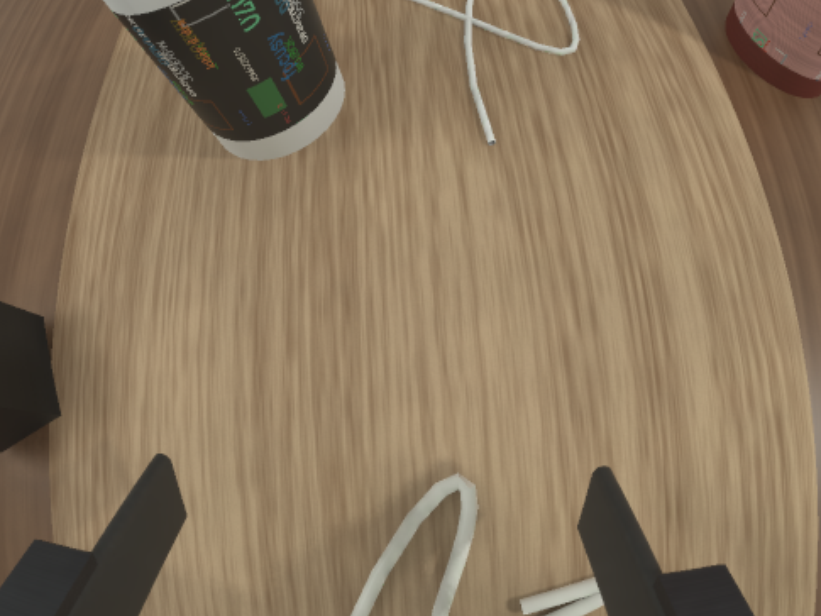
Is the spot at (203, 100) within a radius of 300 millimetres around the gripper fingertips? (Y/N)
Answer:
Y
Up-down offset from the TCP line to the bottle at (217, 11), per the wrist camera?
Answer:
Up: 121 millimetres
How far ahead of the fingertips is the bottle at (217, 11), measured along the gripper's pointing direction?
Answer:
About 49 millimetres
Determine the left-right offset of the bottle at (217, 11) from the fingertips.
Answer:
Left: 46 millimetres
gripper to the spot at (185, 474): go left or go right?
Answer:
Left
how far ahead of the gripper tips is the spot at (185, 474) along its axis
Answer:
About 44 millimetres
